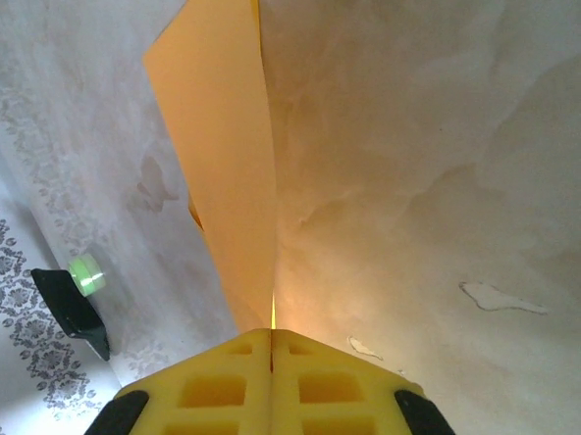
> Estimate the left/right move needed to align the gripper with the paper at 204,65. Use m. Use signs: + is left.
0.021
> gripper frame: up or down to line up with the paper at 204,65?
up
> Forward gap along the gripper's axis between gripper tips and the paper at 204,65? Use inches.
2.5
